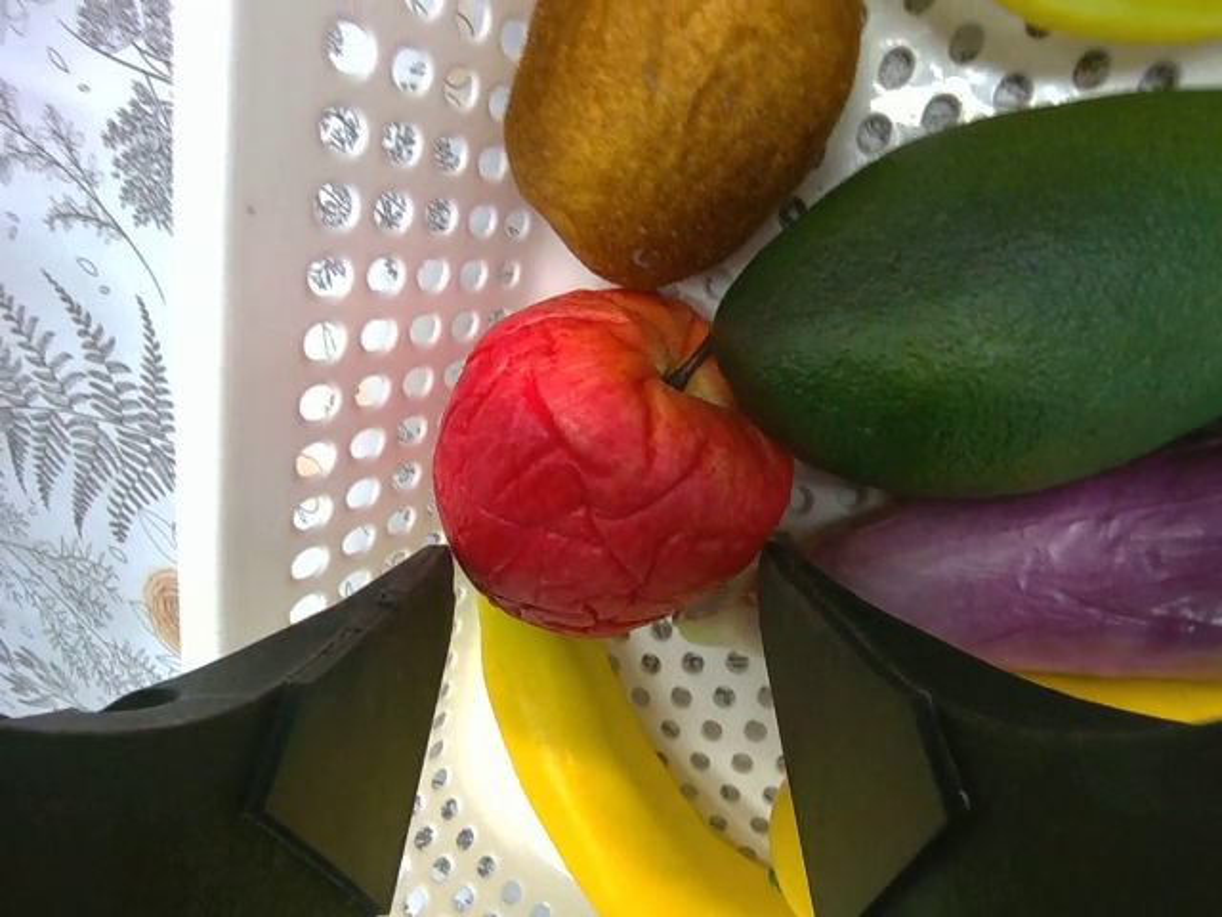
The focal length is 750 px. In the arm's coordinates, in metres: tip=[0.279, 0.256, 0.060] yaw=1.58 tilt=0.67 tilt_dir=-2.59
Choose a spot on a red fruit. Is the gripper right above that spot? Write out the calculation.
Red fruit: pixel (604, 495)
Where the gripper would land: (604, 563)
Gap right in the image ≈ 0.010 m
Gap up in the image ≈ 0.024 m
Image right, in the arm's axes = (cos(yaw), sin(yaw)) = (cos(1.58), sin(1.58)) = (-0.009, 1.000)
Image up, in the arm's axes = (-sin(yaw), cos(yaw)) = (-1.000, -0.009)
Move = gap right × image right + gap up × image up = 0.010 × (-0.009, 1.000) + 0.024 × (-1.000, -0.009) = (-0.024, 0.010) m
Goal = tip + move = (0.279, 0.256) + (-0.024, 0.010) = (0.255, 0.266) m
Distance to move = √((-0.024)² + 0.010²) = 0.026 m
Lined up (within 0.02 m)? 0.026 ≥ 0.02, so no
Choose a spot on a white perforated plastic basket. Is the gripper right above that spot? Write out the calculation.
White perforated plastic basket: pixel (358, 234)
Where the gripper would land: (604, 563)
Gap right in the image ≈ -0.036 m
Gap up in the image ≈ 0.062 m
Image right, in the arm's axes = (cos(yaw), sin(yaw)) = (cos(1.58), sin(1.58)) = (-0.009, 1.000)
Image up, in the arm's axes = (-sin(yaw), cos(yaw)) = (-1.000, -0.009)
Move = gap right × image right + gap up × image up = -0.036 × (-0.009, 1.000) + 0.062 × (-1.000, -0.009) = (-0.062, -0.037) m
Goal = tip + move = (0.279, 0.256) + (-0.062, -0.037) = (0.217, 0.219) m
Distance to move = √((-0.062)² + (-0.037)²) = 0.072 m
Lined up (within 0.02 m)? 0.072 ≥ 0.02, so no
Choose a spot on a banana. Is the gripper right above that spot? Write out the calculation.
Banana: pixel (631, 839)
Where the gripper would land: (604, 563)
Gap right in the image ≈ 0.001 m
Gap up in the image ≈ -0.080 m
Image right, in the arm's axes = (cos(yaw), sin(yaw)) = (cos(1.58), sin(1.58)) = (-0.009, 1.000)
Image up, in the arm's axes = (-sin(yaw), cos(yaw)) = (-1.000, -0.009)
Move = gap right × image right + gap up × image up = 0.001 × (-0.009, 1.000) + (-0.080) × (-1.000, -0.009) = (0.080, 0.002) m
Goal = tip + move = (0.279, 0.256) + (0.080, 0.002) = (0.359, 0.258) m
Distance to move = √(0.080² + 0.002²) = 0.080 m
Lined up (within 0.02 m)? 0.080 ≥ 0.02, so no
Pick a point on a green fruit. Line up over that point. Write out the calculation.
Green fruit: pixel (986, 319)
Where the gripper would land: (604, 563)
Gap right in the image ≈ 0.060 m
Gap up in the image ≈ 0.052 m
Image right, in the arm's axes = (cos(yaw), sin(yaw)) = (cos(1.58), sin(1.58)) = (-0.009, 1.000)
Image up, in the arm's axes = (-sin(yaw), cos(yaw)) = (-1.000, -0.009)
Move = gap right × image right + gap up × image up = 0.060 × (-0.009, 1.000) + 0.052 × (-1.000, -0.009) = (-0.053, 0.060) m
Goal = tip + move = (0.279, 0.256) + (-0.053, 0.060) = (0.226, 0.316) m
Distance to move = √((-0.053)² + 0.060²) = 0.080 m
Lined up to begin with (within 0.02 m)? 0.080 ≥ 0.02, so no
